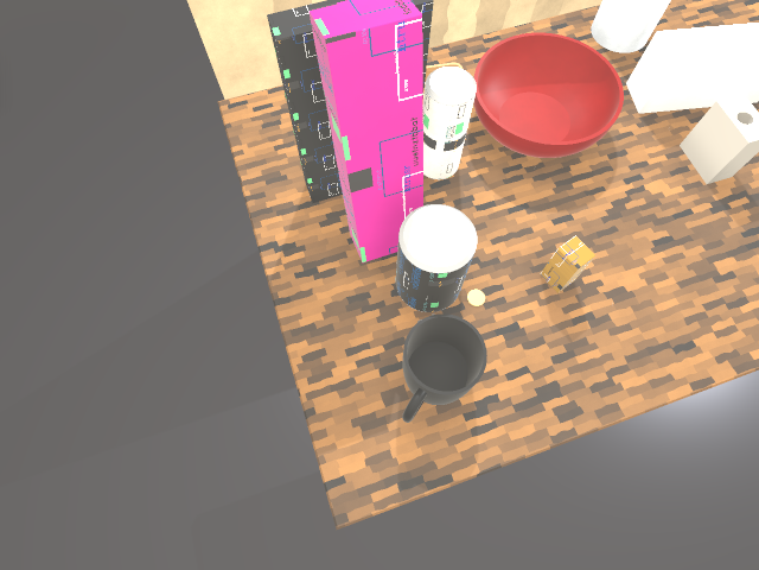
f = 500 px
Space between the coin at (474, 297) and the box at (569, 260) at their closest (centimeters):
7.1cm
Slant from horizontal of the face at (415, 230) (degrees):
0°
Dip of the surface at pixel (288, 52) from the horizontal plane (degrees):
90°
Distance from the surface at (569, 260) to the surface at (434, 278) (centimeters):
14.9cm
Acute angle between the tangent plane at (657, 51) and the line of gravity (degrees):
0°
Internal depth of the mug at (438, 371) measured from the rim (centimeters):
6.7cm
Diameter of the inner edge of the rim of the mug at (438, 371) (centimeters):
7.0cm
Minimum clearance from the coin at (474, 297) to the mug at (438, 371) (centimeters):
5.2cm
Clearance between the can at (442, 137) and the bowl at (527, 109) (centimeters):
3.0cm
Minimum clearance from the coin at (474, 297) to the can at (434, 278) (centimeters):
1.0cm
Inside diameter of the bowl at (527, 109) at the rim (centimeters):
17.0cm
